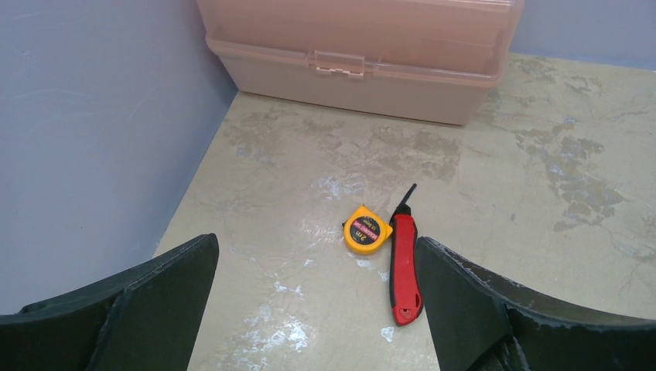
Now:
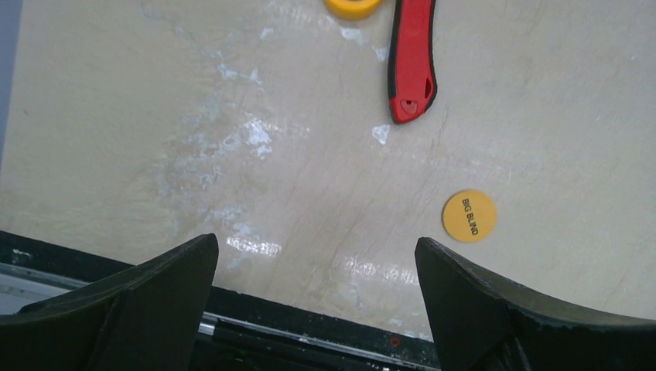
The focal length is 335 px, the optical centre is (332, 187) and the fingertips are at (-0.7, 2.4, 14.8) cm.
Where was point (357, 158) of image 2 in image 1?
[371, 353]
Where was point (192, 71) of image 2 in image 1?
[256, 286]
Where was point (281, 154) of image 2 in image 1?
[313, 349]
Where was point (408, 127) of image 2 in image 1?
[407, 329]
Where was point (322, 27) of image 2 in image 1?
[344, 259]
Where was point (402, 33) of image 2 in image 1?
[397, 264]
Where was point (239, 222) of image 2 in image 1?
out of view
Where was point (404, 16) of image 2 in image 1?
[397, 253]
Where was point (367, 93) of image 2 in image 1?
[375, 303]
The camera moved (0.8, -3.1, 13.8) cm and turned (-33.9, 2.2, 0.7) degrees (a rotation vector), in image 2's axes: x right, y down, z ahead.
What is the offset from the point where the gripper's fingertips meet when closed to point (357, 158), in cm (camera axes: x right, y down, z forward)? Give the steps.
Match in image 1: (371, 353)
Lens distortion: small, but the parallax is too slight for a reliable depth
Estimated depth ≈ 30.2 cm
Right of the camera = (x - centre x) × depth / focal length = (357 - 332) × 30.2 / 335 = 2.3 cm
Down from the camera = (y - centre y) × depth / focal length = (158 - 187) × 30.2 / 335 = -2.6 cm
From the fingertips = (right, down, depth) - fingertips = (2.3, -2.6, 30.2) - (-0.7, 2.4, 14.8) = (3.0, -5.0, 15.4) cm
If I closed now, would that point be between the fingertips? no
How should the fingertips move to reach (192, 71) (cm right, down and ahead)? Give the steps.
Match in image 1: (256, 286)
Lens distortion: small
With the camera's turn undone = (256, 286) rotated by (33.9, -2.2, -0.7) degrees = (242, 83)
Parallax in x = 242 - 192 = 50 px
Pixels from centre = 242 - 332 = -90 px
Depth = (focal length × move right - pixels from centre × move ahead) / parallax = (335 × 0.8 - (-90) × 13.8) / 50 = (268 - (-1242)) / 50 = 1510 / 50 = 30.2 cm
Right of the camera = (x - centre x) × depth / focal length = (192 - 332) × 30.2 / 335 = -12.6 cm
Down from the camera = (y - centre y) × depth / focal length = (71 - 187) × 30.2 / 335 = -10.5 cm
From the fingertips = (right, down, depth) - fingertips = (-12.6, -10.5, 30.2) - (-0.7, 2.4, 14.8) = (-11.9, -12.9, 15.4) cm
If I closed now, would that point be between the fingertips? no
